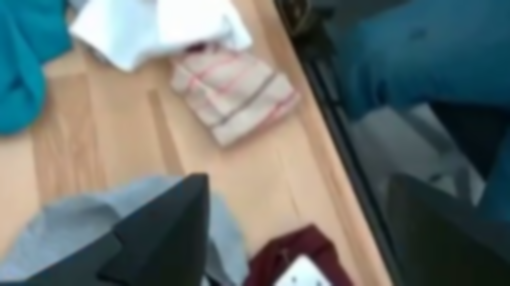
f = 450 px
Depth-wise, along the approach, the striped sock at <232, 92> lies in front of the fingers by 24.9 cm.
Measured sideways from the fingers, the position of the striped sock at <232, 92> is 2.8 cm left.
